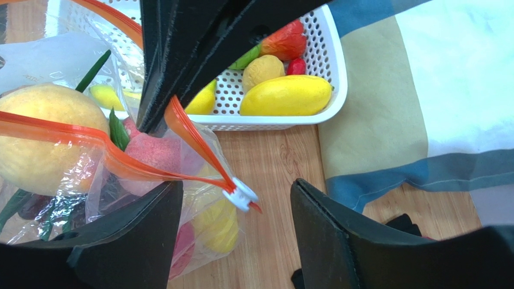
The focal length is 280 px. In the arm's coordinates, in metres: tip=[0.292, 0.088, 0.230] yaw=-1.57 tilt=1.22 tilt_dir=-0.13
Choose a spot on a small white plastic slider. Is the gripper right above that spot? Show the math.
Small white plastic slider: pixel (243, 194)
Spot straight below the gripper: (180, 220)
Offset right in the image ≈ -0.003 m
Offset up in the image ≈ -0.008 m, ignoring height (the point only appears above the landing spot because of the viewpoint)
Image right, in the arm's axes = (cos(yaw), sin(yaw)) = (cos(-1.57), sin(-1.57)) = (0.001, -1.000)
Image up, in the arm's axes = (-sin(yaw), cos(yaw)) = (1.000, 0.001)
Move = offset right · image right + offset up · image up = -0.003 · (0.001, -1.000) + (-0.008) · (1.000, 0.001) = (-0.008, 0.003) m
Target = tip + move = (0.292, 0.088) + (-0.008, 0.003) = (0.284, 0.091) m
Length of the move = √((-0.008)² + 0.003²) = 0.009 m
Lined up (within 0.02 m)? 0.009 < 0.02, so yes
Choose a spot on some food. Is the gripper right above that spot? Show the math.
Food: pixel (34, 145)
Spot straight below the gripper: (180, 220)
Offset right in the image ≈ -0.109 m
Offset up in the image ≈ 0.025 m
Image right, in the arm's axes = (cos(yaw), sin(yaw)) = (cos(-1.57), sin(-1.57)) = (0.001, -1.000)
Image up, in the arm's axes = (-sin(yaw), cos(yaw)) = (1.000, 0.001)
Move = offset right · image right + offset up · image up = -0.109 · (0.001, -1.000) + 0.025 · (1.000, 0.001) = (0.025, 0.109) m
Target = tip + move = (0.292, 0.088) + (0.025, 0.109) = (0.317, 0.197) m
Length of the move = √(0.025² + 0.109²) = 0.112 m
Lined up (within 0.02 m)? 0.112 ≥ 0.02, so no
